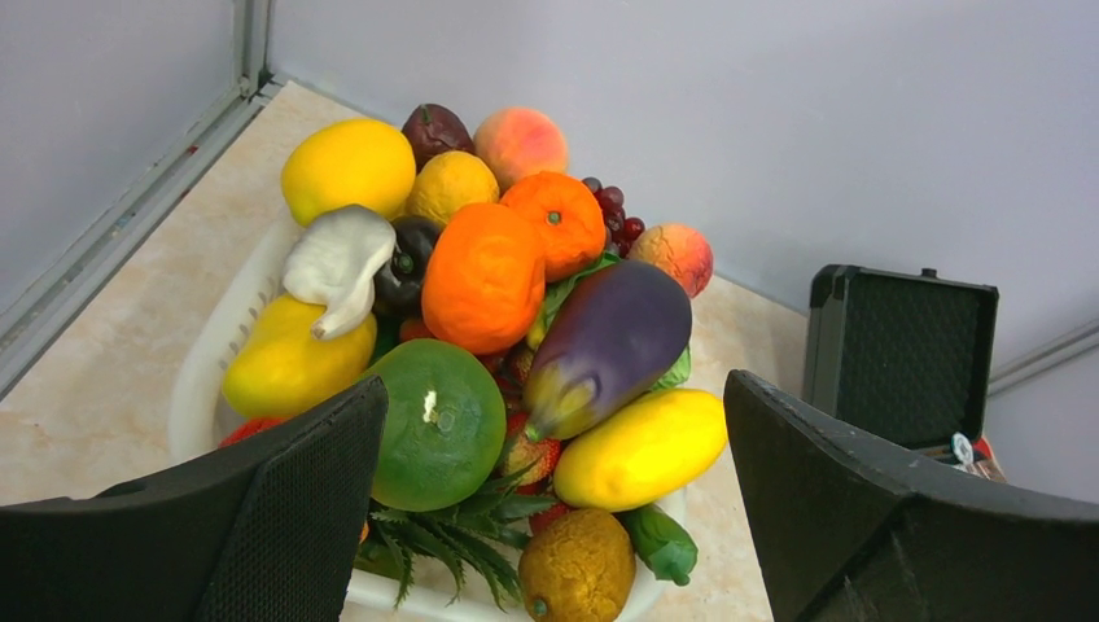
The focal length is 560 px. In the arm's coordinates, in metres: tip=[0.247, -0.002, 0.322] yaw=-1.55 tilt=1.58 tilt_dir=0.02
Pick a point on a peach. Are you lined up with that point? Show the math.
Peach: pixel (674, 255)
Spot straight below the gripper: (405, 562)
Gap right in the picture ≈ 0.145 m
Gap up in the picture ≈ 0.216 m
Picture right, in the arm's axes = (cos(yaw), sin(yaw)) = (cos(-1.55), sin(-1.55)) = (0.021, -1.000)
Picture up, in the arm's axes = (-sin(yaw), cos(yaw)) = (1.000, 0.021)
Move = gap right · picture right + gap up · picture up = 0.145 · (0.021, -1.000) + 0.216 · (1.000, 0.021) = (0.219, -0.140) m
Goal = tip + move = (0.247, -0.002) + (0.219, -0.140) = (0.466, -0.142) m
Length of the move = √(0.219² + (-0.140)²) = 0.260 m
Lined up (within 0.02 m)? 0.260 ≥ 0.02, so no
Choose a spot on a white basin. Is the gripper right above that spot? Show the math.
White basin: pixel (208, 376)
Spot straight below the gripper: (405, 562)
Gap right in the picture ≈ -0.111 m
Gap up in the picture ≈ 0.066 m
Picture right, in the arm's axes = (cos(yaw), sin(yaw)) = (cos(-1.55), sin(-1.55)) = (0.021, -1.000)
Picture up, in the arm's axes = (-sin(yaw), cos(yaw)) = (1.000, 0.021)
Move = gap right · picture right + gap up · picture up = -0.111 · (0.021, -1.000) + 0.066 · (1.000, 0.021) = (0.064, 0.112) m
Goal = tip + move = (0.247, -0.002) + (0.064, 0.112) = (0.311, 0.110) m
Length of the move = √(0.064² + 0.112²) = 0.129 m
Lined up (within 0.02 m)? 0.129 ≥ 0.02, so no
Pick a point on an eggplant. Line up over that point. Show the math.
Eggplant: pixel (609, 337)
Spot straight below the gripper: (405, 562)
Gap right in the picture ≈ 0.069 m
Gap up in the picture ≈ 0.098 m
Picture right, in the arm's axes = (cos(yaw), sin(yaw)) = (cos(-1.55), sin(-1.55)) = (0.021, -1.000)
Picture up, in the arm's axes = (-sin(yaw), cos(yaw)) = (1.000, 0.021)
Move = gap right · picture right + gap up · picture up = 0.069 · (0.021, -1.000) + 0.098 · (1.000, 0.021) = (0.099, -0.067) m
Goal = tip + move = (0.247, -0.002) + (0.099, -0.067) = (0.346, -0.069) m
Length of the move = √(0.099² + (-0.067)²) = 0.120 m
Lined up already (within 0.02 m)? 0.120 ≥ 0.02, so no
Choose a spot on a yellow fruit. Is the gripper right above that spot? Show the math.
Yellow fruit: pixel (642, 447)
Spot straight below the gripper: (405, 562)
Gap right in the picture ≈ 0.101 m
Gap up in the picture ≈ 0.055 m
Picture right, in the arm's axes = (cos(yaw), sin(yaw)) = (cos(-1.55), sin(-1.55)) = (0.021, -1.000)
Picture up, in the arm's axes = (-sin(yaw), cos(yaw)) = (1.000, 0.021)
Move = gap right · picture right + gap up · picture up = 0.101 · (0.021, -1.000) + 0.055 · (1.000, 0.021) = (0.057, -0.100) m
Goal = tip + move = (0.247, -0.002) + (0.057, -0.100) = (0.304, -0.102) m
Length of the move = √(0.057² + (-0.100)²) = 0.115 m
Lined up (within 0.02 m)? 0.115 ≥ 0.02, so no
